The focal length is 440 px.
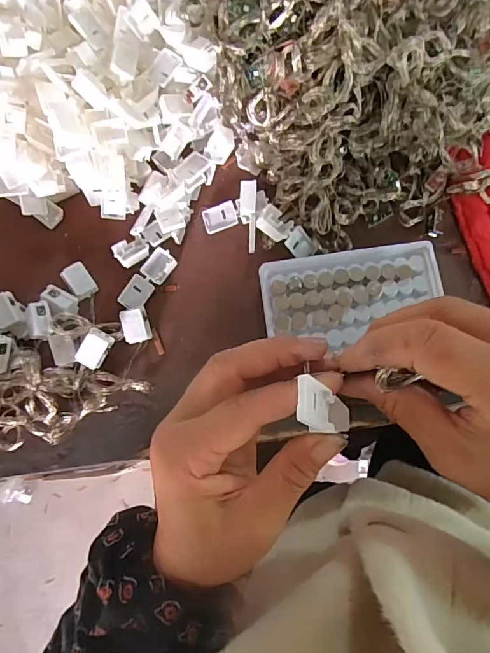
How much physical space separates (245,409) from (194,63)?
27.1cm

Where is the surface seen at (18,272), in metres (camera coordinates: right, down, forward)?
(-0.189, -0.045, 0.367)

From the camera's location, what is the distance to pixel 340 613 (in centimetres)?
22.3

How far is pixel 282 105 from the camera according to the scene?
326 mm

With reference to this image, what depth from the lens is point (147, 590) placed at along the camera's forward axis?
0.709 ft

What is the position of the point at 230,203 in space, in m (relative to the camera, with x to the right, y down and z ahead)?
(-0.012, -0.101, 0.362)

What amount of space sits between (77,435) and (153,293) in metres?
0.13

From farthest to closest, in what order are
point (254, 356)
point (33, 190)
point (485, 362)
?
point (33, 190)
point (254, 356)
point (485, 362)

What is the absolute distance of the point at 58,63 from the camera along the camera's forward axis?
33.0 centimetres

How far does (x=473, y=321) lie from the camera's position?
6.84 inches

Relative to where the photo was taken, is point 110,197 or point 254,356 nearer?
point 254,356

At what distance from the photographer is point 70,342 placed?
34.4 centimetres

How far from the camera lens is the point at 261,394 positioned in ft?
0.66

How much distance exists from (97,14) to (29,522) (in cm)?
108.4

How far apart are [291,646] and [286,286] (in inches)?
8.64

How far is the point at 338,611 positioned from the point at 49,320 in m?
0.27

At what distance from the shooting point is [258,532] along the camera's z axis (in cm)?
19.9

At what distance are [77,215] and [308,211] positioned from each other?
197mm

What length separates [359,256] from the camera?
339 mm

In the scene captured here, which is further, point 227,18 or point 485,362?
point 227,18

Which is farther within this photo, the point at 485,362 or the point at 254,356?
the point at 254,356

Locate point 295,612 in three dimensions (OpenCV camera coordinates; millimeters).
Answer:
(25, 143, 221)

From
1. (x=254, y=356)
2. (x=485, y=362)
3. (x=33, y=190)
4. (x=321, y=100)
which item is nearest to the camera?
(x=485, y=362)
